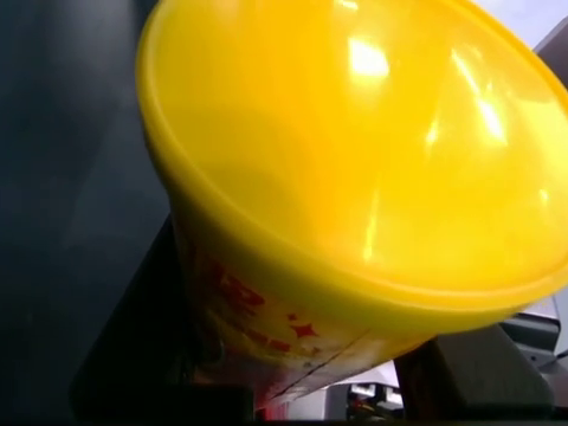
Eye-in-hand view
Is it the point at <137, 214> or the point at <32, 378> that's farther from the camera? the point at <137, 214>
Compute the depth of the point at <114, 208> in camera coordinates. A rough figure will do. 0.25 meters
What's the distance to the point at <40, 349> from the camera position? A rough figure will do. 0.20 meters
Find the distance between the point at <40, 236> and the camera. A rough figure will do. 0.23 meters
Of the point at <51, 70> and the point at <84, 223>, which lies nearer to the camera? the point at <84, 223>
